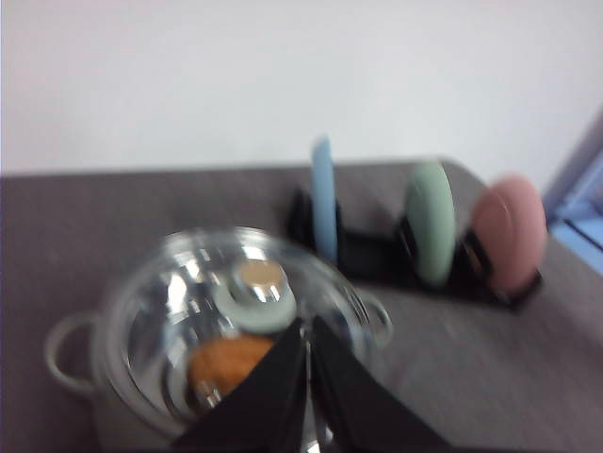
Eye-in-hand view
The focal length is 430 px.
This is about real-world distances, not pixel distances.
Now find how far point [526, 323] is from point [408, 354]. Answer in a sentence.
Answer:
Point [408, 354] and point [526, 323] are 10.1 in apart.
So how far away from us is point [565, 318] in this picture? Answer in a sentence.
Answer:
The camera is separated from point [565, 318] by 30.0 in.
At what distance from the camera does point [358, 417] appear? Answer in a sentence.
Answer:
As far as I can tell, point [358, 417] is 3.0 in from the camera.
